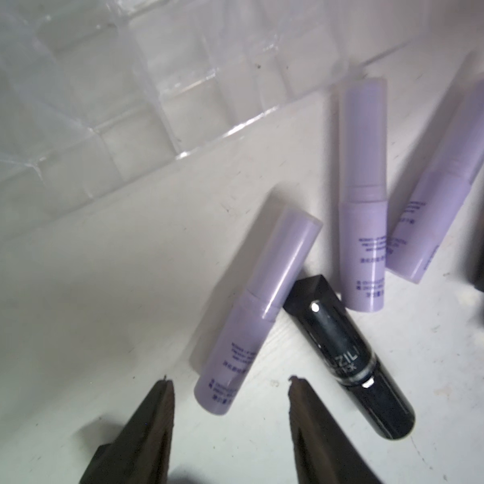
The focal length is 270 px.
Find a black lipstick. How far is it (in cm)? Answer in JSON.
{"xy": [350, 359], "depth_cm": 10.7}
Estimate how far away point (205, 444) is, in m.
0.126
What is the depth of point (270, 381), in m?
0.125
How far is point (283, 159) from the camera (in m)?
0.108
